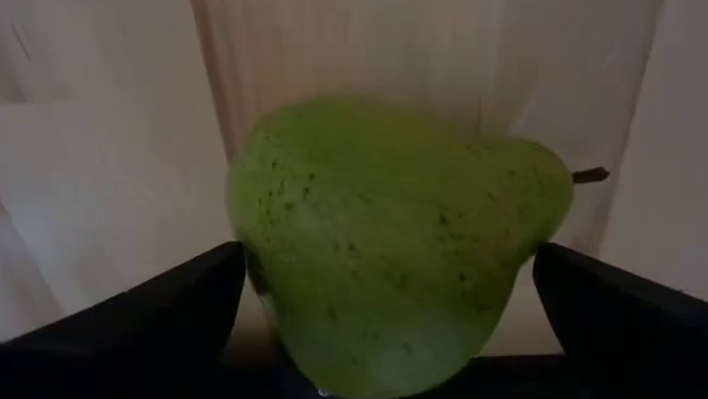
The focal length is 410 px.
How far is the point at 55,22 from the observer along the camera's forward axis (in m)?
0.125

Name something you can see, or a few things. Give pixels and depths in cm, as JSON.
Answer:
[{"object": "pear", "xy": [386, 241], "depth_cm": 8.4}]

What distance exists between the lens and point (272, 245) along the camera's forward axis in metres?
0.096

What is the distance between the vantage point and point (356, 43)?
12.7cm

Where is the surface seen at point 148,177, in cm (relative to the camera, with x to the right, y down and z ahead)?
(-7.5, -0.8, 15.0)

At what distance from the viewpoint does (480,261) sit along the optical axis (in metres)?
0.088

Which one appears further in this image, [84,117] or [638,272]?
[638,272]

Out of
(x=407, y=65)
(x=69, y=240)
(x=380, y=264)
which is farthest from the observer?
(x=69, y=240)

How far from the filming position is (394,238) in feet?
0.276

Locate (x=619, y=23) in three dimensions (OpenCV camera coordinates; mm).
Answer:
(83, -55, 124)

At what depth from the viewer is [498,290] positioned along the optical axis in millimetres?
92

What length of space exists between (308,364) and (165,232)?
9.2cm

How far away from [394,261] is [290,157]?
3.4cm

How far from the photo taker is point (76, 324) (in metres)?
0.063

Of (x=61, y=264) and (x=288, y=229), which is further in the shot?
(x=61, y=264)

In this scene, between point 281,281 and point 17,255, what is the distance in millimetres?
140

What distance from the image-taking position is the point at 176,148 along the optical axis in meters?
0.144

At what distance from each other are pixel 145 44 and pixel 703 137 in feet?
0.629
